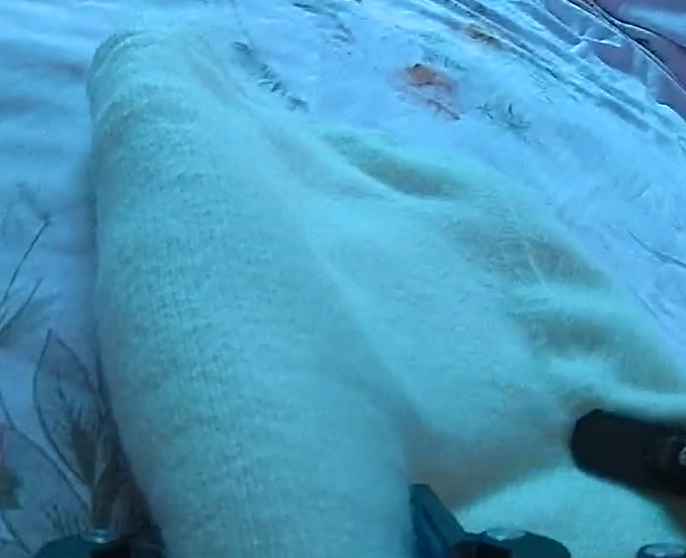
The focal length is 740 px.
Question: Distance, pixel (68, 501) to pixel (209, 485) (millimetres)? Reply in plain English.
Answer: Pixel (68, 501) and pixel (209, 485) are 49 millimetres apart.

Question: Tell me how far into the scene pixel (549, 39) sits, measured from the camera. I need it in millimetres. Reply in plain English.
Answer: In this image, the depth of pixel (549, 39) is roughly 772 millimetres.

Question: Which is farther out, pixel (518, 38) or pixel (68, 501)? Reply in plain English.
Answer: When pixel (518, 38) and pixel (68, 501) are compared by camera distance, the farther is pixel (518, 38).

Question: Quick check: how far is pixel (518, 38) from pixel (471, 446) (millimetres)? Reply in plain English.
Answer: The distance from pixel (518, 38) to pixel (471, 446) is 593 millimetres.

Question: Compare the depth of pixel (565, 4) and pixel (572, 160). Which is farther? Reply in plain English.
Answer: Comparing pixel (572, 160) and pixel (565, 4), the more distant object is pixel (565, 4).

Question: Compute the depth of pixel (471, 446) in camera coordinates. I need it in millimetres. Reply in plain English.
Answer: Relative to the camera, pixel (471, 446) sits at a depth of 177 millimetres.

Question: Would you say pixel (209, 485) lies more than 60 millimetres from where the camera is? Answer yes or no.
Answer: yes

